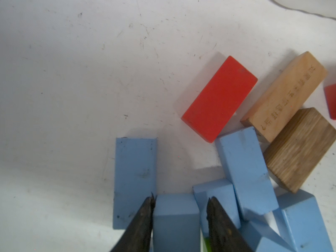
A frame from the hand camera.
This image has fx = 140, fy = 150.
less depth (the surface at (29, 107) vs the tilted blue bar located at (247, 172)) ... tilted blue bar located at (247, 172)
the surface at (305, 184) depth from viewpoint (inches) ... 4
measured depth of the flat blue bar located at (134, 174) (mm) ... 105
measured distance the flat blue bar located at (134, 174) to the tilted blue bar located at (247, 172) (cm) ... 8
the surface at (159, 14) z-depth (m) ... 0.12
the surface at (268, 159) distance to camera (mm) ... 105
